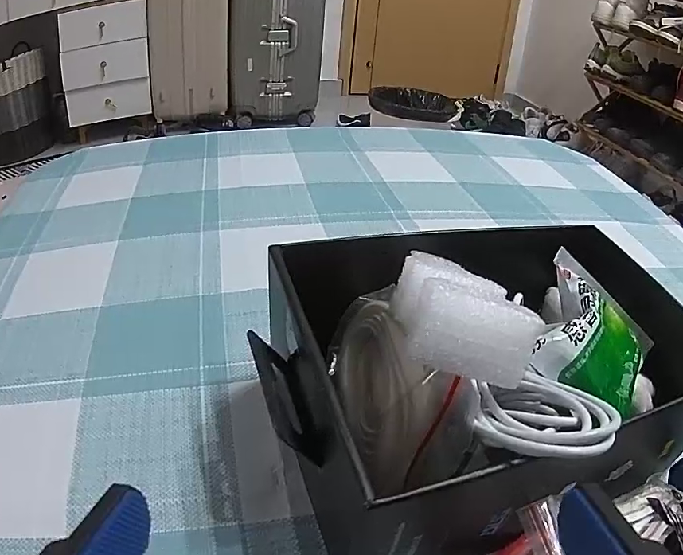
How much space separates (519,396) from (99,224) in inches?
12.89

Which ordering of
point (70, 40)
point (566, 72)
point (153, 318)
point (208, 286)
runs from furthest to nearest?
point (566, 72)
point (70, 40)
point (208, 286)
point (153, 318)

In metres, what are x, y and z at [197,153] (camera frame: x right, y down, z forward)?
(-0.144, -0.128, 0.469)

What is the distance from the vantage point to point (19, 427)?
190mm

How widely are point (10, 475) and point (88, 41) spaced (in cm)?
179.9

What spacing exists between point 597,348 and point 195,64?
180.2cm

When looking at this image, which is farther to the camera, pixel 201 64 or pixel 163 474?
pixel 201 64

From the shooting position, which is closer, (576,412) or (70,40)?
(576,412)

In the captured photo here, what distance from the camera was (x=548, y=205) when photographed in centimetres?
43.6

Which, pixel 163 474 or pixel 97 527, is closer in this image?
pixel 97 527

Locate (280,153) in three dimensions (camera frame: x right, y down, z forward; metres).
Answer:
(-0.060, -0.125, 0.476)

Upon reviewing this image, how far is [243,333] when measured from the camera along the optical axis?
257 millimetres

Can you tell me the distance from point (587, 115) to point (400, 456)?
189.8 cm

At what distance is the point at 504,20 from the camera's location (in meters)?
2.244

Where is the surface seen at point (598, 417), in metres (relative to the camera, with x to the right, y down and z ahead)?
(0.079, 0.041, 0.132)

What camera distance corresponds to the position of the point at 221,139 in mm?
504

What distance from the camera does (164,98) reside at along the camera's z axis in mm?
1686

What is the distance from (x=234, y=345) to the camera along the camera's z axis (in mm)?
249

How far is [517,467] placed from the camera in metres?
0.116

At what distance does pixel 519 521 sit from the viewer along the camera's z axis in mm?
145

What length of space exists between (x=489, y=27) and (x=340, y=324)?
8.420 feet

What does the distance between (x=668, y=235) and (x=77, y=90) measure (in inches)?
73.70

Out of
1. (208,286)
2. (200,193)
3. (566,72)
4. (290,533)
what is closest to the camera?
(290,533)
